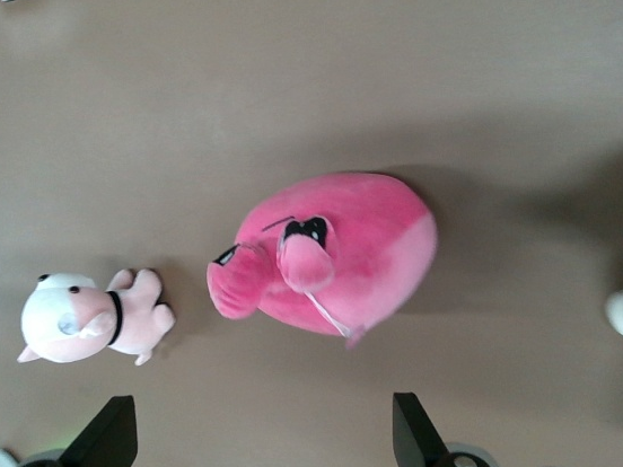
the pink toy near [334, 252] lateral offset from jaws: Right by 41 mm.
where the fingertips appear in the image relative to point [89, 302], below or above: Below.
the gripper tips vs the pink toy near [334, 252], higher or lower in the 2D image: Lower.
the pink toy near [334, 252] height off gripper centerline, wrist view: Up by 37 mm.
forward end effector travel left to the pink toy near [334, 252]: 148 mm.
